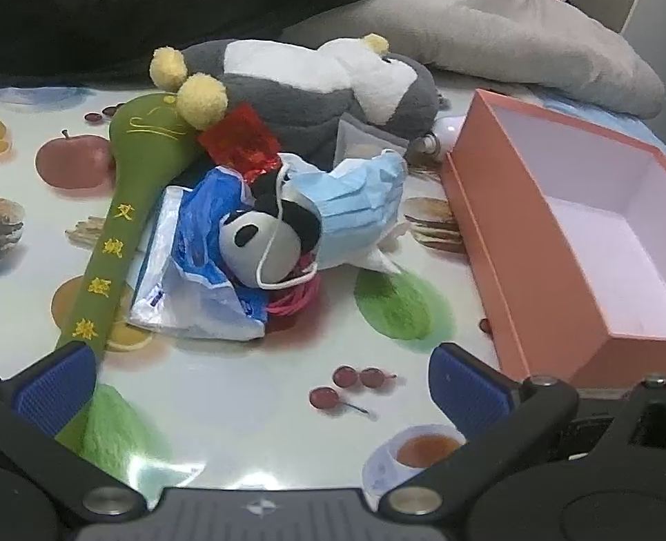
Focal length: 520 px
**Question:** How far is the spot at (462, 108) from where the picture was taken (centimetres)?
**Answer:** 74.7

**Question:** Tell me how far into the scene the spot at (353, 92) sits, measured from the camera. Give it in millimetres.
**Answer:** 519

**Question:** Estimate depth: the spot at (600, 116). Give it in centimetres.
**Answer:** 92.5

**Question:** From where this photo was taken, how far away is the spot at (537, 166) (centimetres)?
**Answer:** 60.6

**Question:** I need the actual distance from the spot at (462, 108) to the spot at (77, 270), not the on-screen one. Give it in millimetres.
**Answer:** 604

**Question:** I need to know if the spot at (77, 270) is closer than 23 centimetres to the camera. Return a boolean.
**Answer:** False

